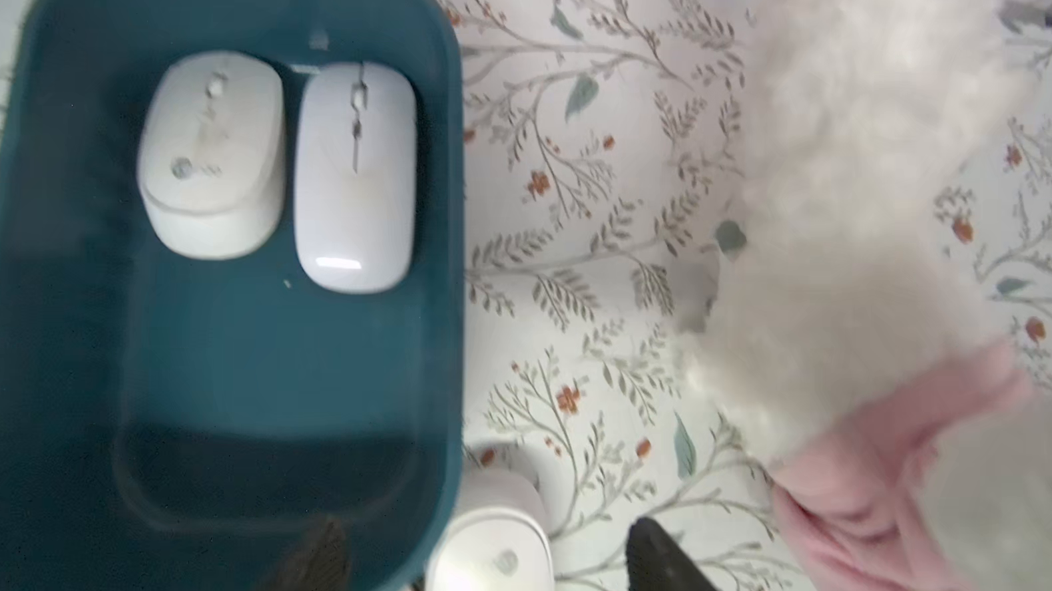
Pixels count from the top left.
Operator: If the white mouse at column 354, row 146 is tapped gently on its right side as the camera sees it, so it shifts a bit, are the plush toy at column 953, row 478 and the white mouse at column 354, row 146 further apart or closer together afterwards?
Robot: further apart
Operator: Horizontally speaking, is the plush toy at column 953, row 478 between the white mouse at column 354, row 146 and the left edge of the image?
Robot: no
